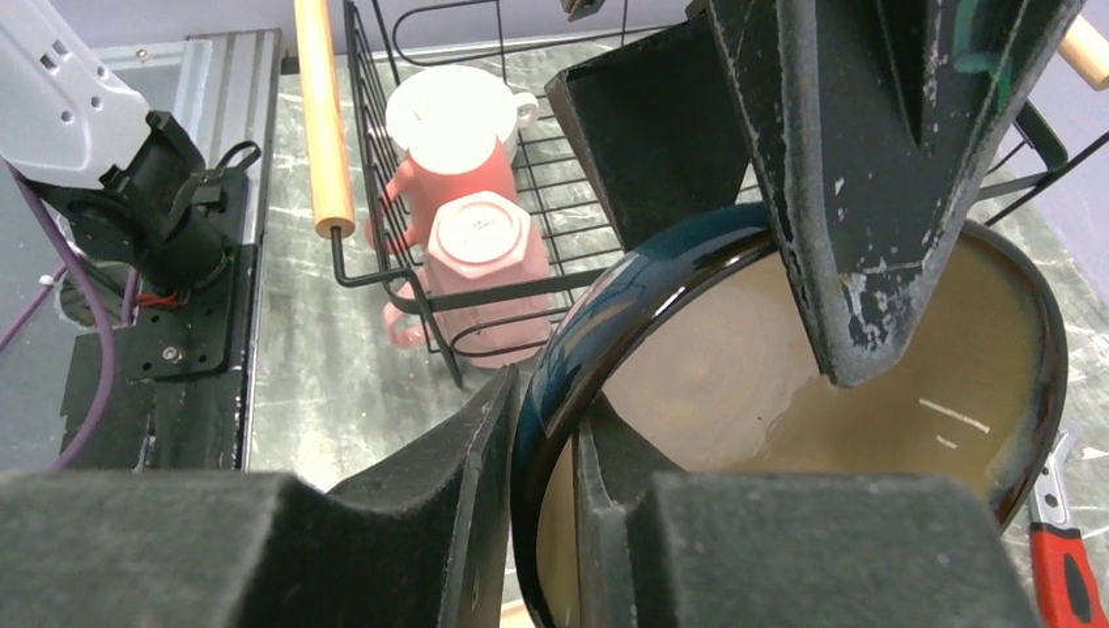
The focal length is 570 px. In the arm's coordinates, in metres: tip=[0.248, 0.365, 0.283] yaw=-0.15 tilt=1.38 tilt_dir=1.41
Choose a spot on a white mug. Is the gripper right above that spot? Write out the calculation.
White mug: pixel (459, 92)
Spot straight below the gripper: (545, 534)
Error right in the picture: about -0.079 m
Error up in the picture: about 0.340 m
Picture right, in the arm's axes = (cos(yaw), sin(yaw)) = (cos(-0.15), sin(-0.15)) = (0.989, -0.149)
Picture up, in the arm's axes = (-sin(yaw), cos(yaw)) = (0.149, 0.989)
Move = error right * picture right + error up * picture up = -0.079 * (0.989, -0.149) + 0.340 * (0.149, 0.989) = (-0.027, 0.348) m
New position = tip + move = (0.248, 0.365) + (-0.027, 0.348) = (0.221, 0.713) m
Length of the move = sqrt((-0.027)^2 + 0.348^2) = 0.349 m
Lined up (within 0.02 m)? 0.349 >= 0.02, so no
